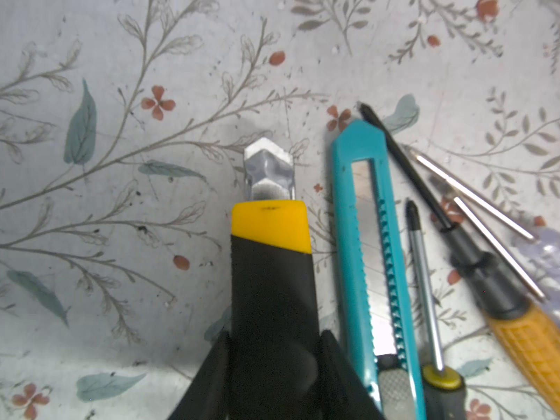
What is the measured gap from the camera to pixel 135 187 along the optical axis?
0.349 ft

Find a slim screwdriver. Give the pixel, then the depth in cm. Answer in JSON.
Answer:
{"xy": [424, 291], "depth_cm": 11.4}

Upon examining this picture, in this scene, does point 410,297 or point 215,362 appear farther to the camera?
point 410,297

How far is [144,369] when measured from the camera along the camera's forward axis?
0.109 m

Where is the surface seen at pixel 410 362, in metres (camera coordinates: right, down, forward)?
(0.056, 0.062, 0.103)

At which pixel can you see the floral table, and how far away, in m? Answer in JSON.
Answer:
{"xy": [83, 254], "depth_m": 0.105}

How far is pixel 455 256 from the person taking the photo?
0.365ft

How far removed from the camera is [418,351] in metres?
0.117

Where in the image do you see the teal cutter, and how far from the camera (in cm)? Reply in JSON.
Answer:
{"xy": [363, 218], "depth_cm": 11.1}

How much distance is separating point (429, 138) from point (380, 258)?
5.9 centimetres

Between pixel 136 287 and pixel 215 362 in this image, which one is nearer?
pixel 215 362

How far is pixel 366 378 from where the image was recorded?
0.338 ft

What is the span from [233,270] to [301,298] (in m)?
0.025

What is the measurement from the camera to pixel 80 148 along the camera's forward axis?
104 millimetres

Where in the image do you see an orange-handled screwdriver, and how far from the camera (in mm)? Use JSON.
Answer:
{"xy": [537, 349], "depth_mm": 101}

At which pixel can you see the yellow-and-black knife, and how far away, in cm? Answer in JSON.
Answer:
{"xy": [270, 277], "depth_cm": 8.2}

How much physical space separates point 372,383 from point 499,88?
0.469 feet

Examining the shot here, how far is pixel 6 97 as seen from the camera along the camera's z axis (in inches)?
4.00

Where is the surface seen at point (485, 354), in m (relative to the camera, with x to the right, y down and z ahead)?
(0.102, 0.067, 0.120)

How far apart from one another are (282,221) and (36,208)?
0.113 meters

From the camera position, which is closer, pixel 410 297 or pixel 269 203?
pixel 269 203

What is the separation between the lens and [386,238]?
0.105 metres
